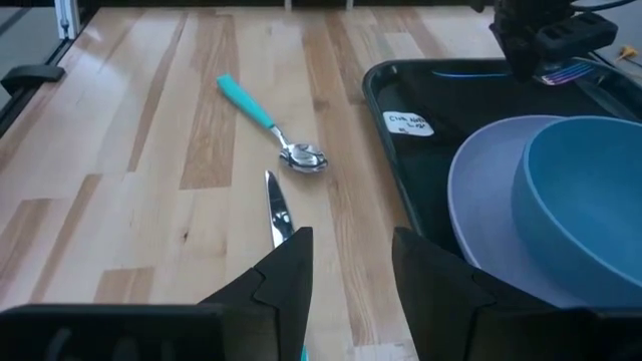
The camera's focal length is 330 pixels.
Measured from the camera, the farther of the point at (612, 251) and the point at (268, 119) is the point at (268, 119).
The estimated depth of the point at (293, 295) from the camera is 69 millimeters.
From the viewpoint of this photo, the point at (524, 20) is 342 millimeters away.
